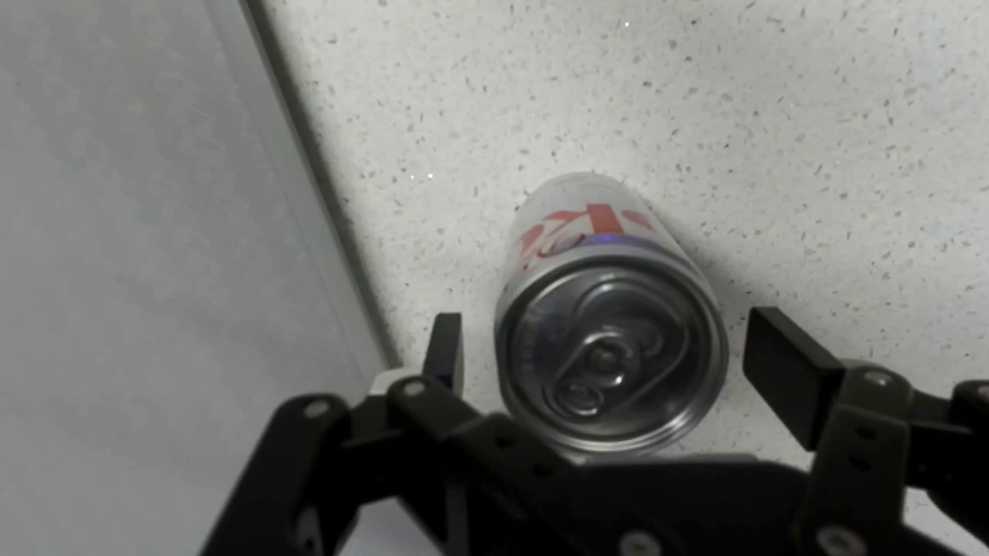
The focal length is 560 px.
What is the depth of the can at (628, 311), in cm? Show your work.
Actual size ≈ 5.3 cm
Endpoints: (495, 318), (716, 307)
Size in the image = sqrt((716 - 495)^2 + (318 - 307)^2) = 221 px
Depth = focal length * actual size / size in the image = 560 * 5.3 / 221 = 13.4 cm
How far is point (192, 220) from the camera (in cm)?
23.6
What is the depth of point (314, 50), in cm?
21.2
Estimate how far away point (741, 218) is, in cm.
22.2
